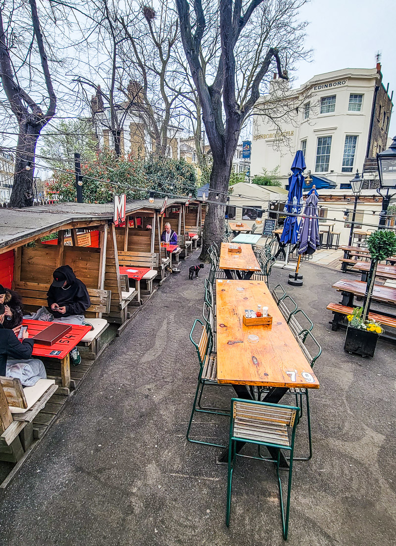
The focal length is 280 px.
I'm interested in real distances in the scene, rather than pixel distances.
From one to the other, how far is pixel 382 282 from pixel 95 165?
10755 millimetres

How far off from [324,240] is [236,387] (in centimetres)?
1890

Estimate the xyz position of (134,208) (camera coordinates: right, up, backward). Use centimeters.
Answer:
(-156, 159, -698)

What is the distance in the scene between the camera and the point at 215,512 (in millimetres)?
2586

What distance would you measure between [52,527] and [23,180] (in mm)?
8759

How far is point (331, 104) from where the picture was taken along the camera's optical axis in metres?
22.0

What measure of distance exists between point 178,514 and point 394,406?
11.0 ft

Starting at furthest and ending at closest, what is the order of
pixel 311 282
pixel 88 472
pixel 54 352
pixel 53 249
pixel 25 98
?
pixel 311 282, pixel 25 98, pixel 53 249, pixel 54 352, pixel 88 472

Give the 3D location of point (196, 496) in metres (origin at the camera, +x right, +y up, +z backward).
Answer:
(-0.02, -2.14, -2.71)

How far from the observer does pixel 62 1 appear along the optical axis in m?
6.91

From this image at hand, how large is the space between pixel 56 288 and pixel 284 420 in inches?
161

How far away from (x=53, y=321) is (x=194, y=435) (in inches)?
117

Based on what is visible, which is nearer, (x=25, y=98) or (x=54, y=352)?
(x=54, y=352)

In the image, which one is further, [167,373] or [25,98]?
[25,98]

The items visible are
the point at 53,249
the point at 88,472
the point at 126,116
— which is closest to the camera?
the point at 88,472

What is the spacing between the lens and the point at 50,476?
9.42ft

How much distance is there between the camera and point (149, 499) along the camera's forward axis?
2.68 meters

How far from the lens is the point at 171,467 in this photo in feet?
9.82

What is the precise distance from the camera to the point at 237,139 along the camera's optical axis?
10.9 meters

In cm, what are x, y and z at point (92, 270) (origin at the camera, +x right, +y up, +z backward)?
(-214, 6, -573)

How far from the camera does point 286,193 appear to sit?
22188mm

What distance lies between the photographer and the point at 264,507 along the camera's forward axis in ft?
8.63

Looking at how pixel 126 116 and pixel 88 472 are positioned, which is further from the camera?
pixel 126 116
